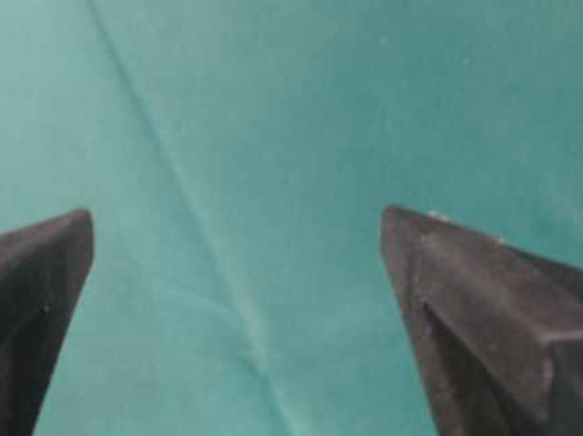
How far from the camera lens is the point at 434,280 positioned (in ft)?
0.403

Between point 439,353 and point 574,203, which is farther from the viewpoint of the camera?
point 574,203

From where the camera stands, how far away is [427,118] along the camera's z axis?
13.67 inches

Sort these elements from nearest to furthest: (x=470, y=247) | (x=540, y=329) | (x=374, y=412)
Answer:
(x=540, y=329) < (x=470, y=247) < (x=374, y=412)

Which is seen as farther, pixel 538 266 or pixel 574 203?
pixel 574 203

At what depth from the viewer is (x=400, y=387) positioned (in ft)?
0.927

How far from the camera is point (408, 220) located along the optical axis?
139 millimetres

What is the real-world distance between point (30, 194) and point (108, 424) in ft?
0.325

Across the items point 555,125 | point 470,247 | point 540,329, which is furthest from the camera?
point 555,125

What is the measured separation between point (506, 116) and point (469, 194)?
0.140 feet

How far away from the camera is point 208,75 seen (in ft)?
1.189

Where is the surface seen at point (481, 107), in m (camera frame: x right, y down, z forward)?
(0.074, -0.043, 0.350)

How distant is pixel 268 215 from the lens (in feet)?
1.053

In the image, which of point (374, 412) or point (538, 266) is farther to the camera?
point (374, 412)

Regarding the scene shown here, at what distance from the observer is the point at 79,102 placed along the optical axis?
355mm

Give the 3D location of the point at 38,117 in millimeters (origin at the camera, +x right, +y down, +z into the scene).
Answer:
(-102, -41, 350)

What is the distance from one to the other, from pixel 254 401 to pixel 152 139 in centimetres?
11.7

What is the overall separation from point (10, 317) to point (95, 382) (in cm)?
18.0

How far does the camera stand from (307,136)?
34.3 cm

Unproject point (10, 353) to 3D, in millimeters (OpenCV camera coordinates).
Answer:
(-40, 19, 124)

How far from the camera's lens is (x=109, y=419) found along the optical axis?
0.276 m

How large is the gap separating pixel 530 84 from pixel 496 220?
0.070 meters
